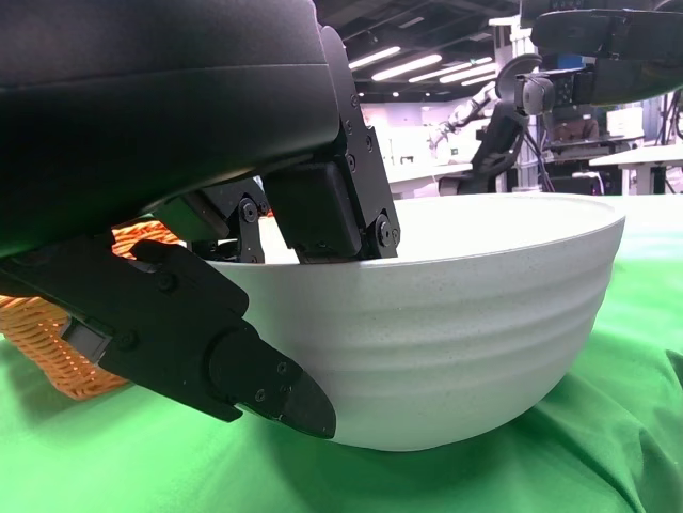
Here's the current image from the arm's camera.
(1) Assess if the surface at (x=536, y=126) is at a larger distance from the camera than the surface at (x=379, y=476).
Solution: Yes.
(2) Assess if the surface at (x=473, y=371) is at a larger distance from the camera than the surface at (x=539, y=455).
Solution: No.
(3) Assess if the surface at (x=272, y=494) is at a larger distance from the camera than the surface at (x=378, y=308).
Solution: Yes.
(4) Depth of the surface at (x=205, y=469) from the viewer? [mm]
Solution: 193
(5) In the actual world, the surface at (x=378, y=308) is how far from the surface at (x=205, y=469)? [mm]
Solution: 150
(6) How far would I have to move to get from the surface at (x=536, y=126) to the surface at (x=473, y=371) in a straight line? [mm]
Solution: 3335
